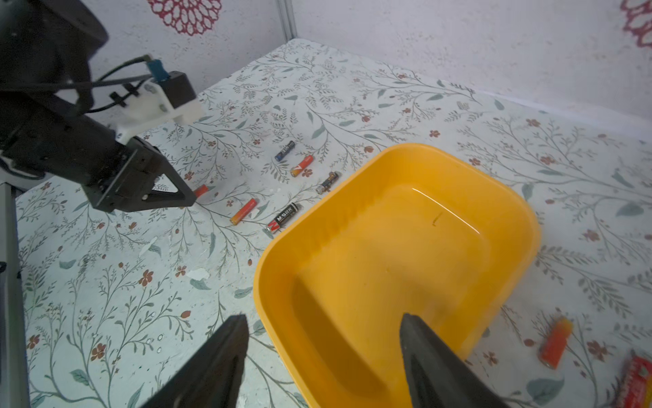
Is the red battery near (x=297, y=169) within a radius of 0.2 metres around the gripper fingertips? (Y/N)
N
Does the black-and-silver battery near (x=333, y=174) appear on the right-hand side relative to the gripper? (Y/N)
Y
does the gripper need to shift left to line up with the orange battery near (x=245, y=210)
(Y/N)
Y
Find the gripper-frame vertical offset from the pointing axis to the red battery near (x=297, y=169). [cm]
3.2 centimetres down
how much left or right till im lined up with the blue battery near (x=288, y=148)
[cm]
6.2 centimetres to the left
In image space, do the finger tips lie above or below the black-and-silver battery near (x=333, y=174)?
below
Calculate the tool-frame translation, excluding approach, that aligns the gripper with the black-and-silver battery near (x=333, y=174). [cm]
1.4 centimetres to the right, 3.5 centimetres down
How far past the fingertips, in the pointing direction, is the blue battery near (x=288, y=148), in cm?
32.4 centimetres
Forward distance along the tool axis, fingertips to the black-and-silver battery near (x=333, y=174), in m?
0.264 metres
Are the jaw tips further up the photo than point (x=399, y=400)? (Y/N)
Y
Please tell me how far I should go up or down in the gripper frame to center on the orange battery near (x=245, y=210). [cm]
7.1 centimetres down
